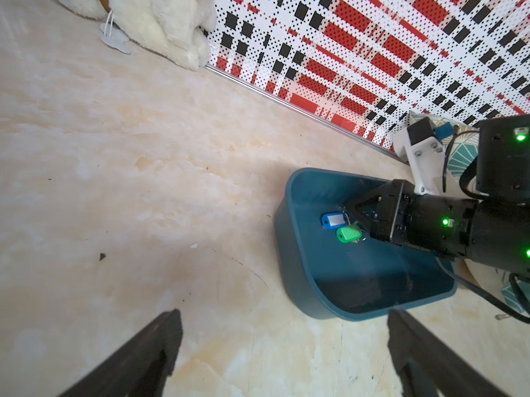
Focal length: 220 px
Swiping the green-tagged key @ (348, 234) toward the gripper: left or right, from the camera's view?
1: left 2: right
1
Suppose a grasp at the current spot misses the blue-tagged key @ (332, 220). Seen from the camera, which side of the empty grasp is the blue-tagged key @ (332, 220) on, left or right?
1: left 2: right
2
